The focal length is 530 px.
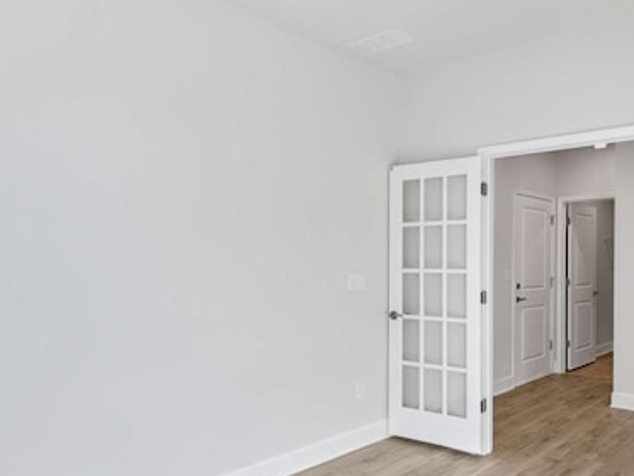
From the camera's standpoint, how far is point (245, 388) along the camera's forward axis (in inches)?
129

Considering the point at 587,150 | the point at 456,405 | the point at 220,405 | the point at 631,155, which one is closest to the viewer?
the point at 220,405

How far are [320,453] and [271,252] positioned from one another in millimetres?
1450

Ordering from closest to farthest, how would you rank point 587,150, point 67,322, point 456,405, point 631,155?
point 67,322 < point 456,405 < point 631,155 < point 587,150

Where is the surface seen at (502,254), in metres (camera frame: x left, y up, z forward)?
(-1.99, -0.17, 5.41)

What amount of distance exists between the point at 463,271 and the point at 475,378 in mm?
781

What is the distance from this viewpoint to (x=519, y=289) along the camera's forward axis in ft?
18.4

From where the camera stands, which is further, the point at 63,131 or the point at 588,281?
the point at 588,281

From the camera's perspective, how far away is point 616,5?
2951 millimetres

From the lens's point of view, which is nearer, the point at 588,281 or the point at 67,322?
the point at 67,322

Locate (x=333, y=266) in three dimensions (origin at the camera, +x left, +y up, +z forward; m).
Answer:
(-0.14, -0.21, 3.81)

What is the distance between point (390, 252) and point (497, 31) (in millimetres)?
1788

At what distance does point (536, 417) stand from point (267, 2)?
3.93 m

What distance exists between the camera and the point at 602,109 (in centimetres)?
315

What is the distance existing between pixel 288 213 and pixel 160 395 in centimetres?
134

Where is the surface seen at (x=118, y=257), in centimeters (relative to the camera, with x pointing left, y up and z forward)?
(98, -11, 283)

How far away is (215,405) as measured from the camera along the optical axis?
314 cm

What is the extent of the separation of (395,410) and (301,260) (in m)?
1.50

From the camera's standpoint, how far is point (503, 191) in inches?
216

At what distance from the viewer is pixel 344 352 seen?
3.86m

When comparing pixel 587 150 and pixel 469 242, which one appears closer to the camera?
pixel 469 242

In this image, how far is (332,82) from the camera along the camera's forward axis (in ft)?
12.7

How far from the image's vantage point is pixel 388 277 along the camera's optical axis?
13.8ft
